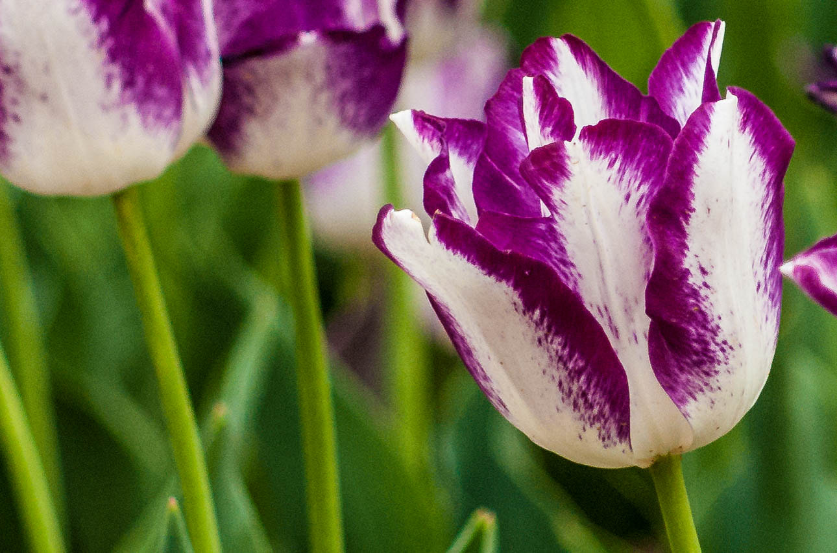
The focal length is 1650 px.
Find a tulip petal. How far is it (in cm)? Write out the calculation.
Pixel: (719, 261)
Edges: (701, 444), (732, 88)
Size in pixels = sqrt((732 - 701)**2 + (444 - 88)**2) = 357 px
Actual size ~ 4.9 cm
Distance = focal length * actual size / size in pixels = 1650 * 4.9 / 357 = 22.6 cm
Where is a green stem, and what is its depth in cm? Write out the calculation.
Pixel: (311, 376)
Edges: (293, 181), (328, 552)
Size in pixels = sqrt((328 - 293)**2 + (552 - 181)**2) = 373 px
Actual size ~ 7.0 cm
Distance = focal length * actual size / size in pixels = 1650 * 7.0 / 373 = 31.0 cm
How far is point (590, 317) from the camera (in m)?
0.23
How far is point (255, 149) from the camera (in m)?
0.30
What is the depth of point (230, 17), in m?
0.30
